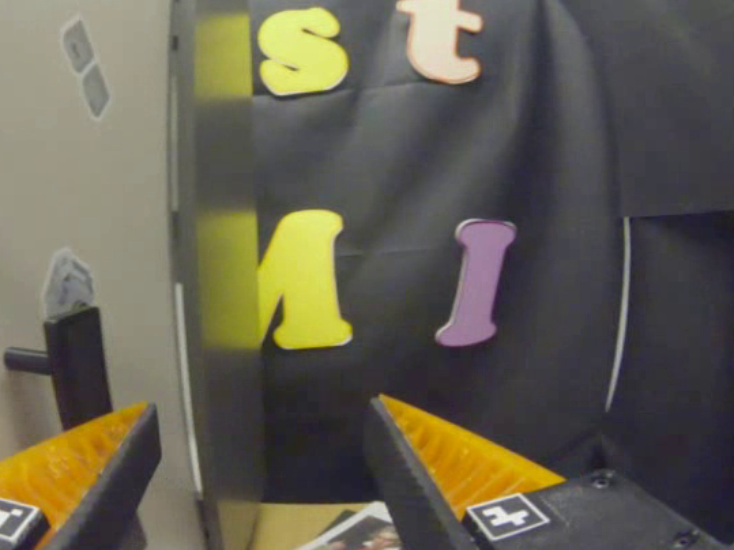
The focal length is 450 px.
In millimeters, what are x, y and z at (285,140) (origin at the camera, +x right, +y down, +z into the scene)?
(-148, -289, 782)

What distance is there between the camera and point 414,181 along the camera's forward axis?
0.81 metres

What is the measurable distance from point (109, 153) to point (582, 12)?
3.321ft

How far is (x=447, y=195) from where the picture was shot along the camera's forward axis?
807 mm

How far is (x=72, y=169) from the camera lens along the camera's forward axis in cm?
15.6

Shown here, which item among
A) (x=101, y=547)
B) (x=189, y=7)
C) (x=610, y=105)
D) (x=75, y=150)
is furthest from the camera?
(x=610, y=105)

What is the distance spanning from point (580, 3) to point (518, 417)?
1031mm

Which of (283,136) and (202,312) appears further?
(283,136)

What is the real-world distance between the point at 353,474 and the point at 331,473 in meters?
0.05

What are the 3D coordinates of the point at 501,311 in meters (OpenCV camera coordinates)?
(0.272, 0.084, 0.841)

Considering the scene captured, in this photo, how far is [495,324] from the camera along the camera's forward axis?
2.776ft

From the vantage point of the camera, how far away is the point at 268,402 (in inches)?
32.25

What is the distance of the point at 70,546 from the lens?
0.06 metres

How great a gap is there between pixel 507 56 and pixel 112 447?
3.150 feet

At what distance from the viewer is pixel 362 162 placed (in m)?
0.80

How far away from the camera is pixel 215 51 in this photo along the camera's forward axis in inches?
13.68

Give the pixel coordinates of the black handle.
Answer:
(76, 362)

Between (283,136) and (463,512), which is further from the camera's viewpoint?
(283,136)
